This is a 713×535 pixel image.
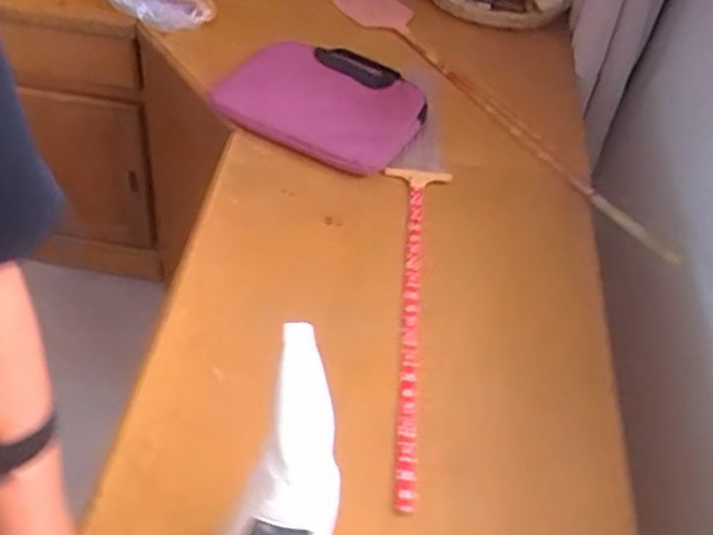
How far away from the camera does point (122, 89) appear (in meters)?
1.272

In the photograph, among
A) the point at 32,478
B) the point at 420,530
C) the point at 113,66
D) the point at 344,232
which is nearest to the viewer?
the point at 32,478

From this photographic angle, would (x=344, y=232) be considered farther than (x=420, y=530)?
Yes

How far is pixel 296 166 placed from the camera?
984 millimetres

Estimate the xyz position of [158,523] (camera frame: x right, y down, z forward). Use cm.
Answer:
(-17.0, 22.0, 63.0)

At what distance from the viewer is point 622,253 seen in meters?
0.990

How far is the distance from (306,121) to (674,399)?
2.055ft

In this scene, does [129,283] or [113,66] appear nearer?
[113,66]

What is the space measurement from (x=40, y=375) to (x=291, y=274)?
0.429 metres

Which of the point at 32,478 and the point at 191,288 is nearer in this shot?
the point at 32,478

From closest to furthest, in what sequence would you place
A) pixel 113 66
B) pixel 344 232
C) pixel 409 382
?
pixel 409 382 < pixel 344 232 < pixel 113 66

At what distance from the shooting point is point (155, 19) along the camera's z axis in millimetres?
1107

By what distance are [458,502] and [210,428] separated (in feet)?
0.794

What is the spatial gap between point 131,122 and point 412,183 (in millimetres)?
591

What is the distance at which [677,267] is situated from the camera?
95.5 centimetres

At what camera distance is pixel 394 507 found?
0.684 metres

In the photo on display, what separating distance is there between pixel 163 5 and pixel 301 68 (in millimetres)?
239

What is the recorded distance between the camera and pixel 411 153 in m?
1.084

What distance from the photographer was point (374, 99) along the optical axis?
105.0cm

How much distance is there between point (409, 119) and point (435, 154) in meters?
0.076

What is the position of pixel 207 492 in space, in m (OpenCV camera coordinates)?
(-0.132, 0.199, 0.651)

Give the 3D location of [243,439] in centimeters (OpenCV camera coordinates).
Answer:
(-10.8, 16.4, 70.5)

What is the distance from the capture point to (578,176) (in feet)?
3.394
